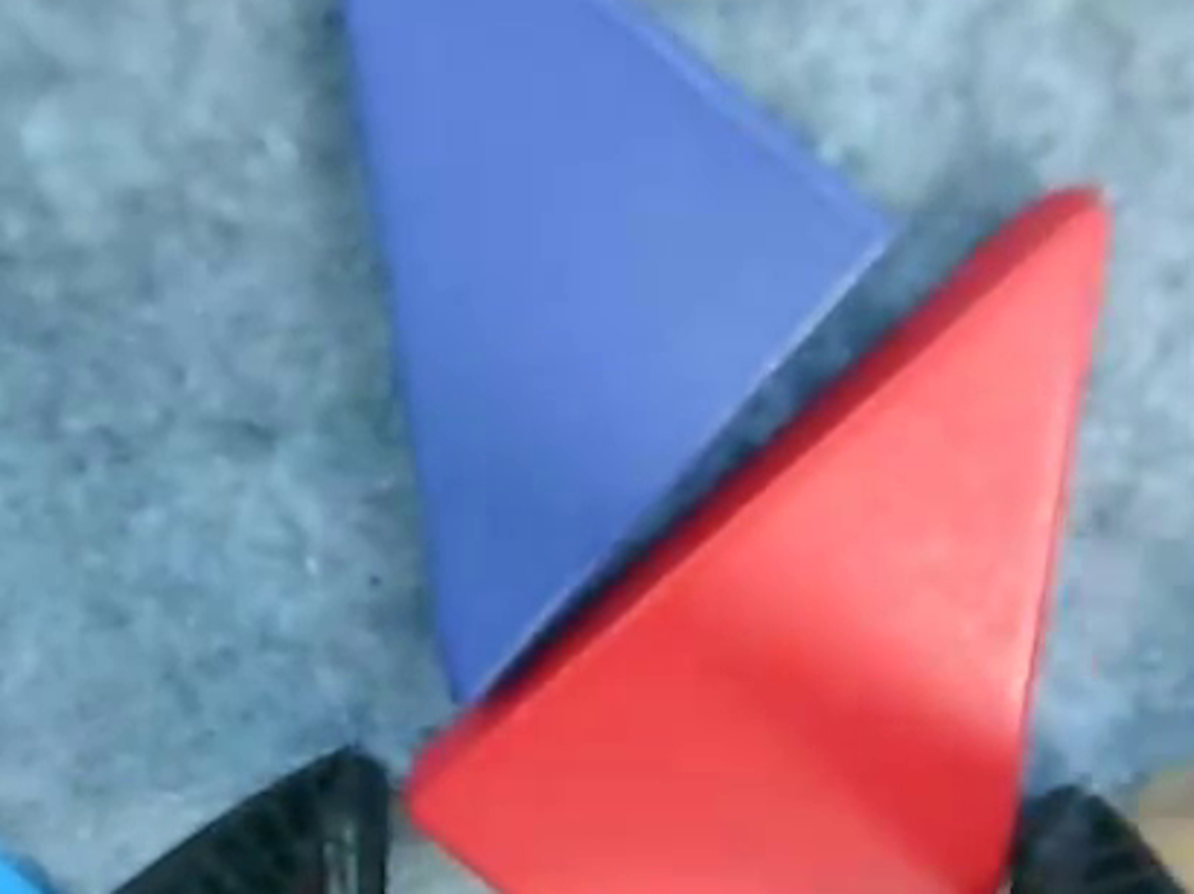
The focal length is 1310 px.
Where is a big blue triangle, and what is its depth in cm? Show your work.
Location: (557, 336)
Edges: (387, 272), (867, 196)
Apparent span = sqrt((867 - 387)^2 + (272 - 196)^2) = 486 px
Physical span ≈ 3.2 cm
Distance from the camera = focal length * physical span / apparent span = 1310 * 3.2 / 486 = 8.6 cm
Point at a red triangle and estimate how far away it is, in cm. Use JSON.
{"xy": [790, 717], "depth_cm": 9.8}
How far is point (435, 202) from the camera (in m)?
0.087
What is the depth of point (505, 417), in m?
0.092
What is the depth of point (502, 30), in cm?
8.3
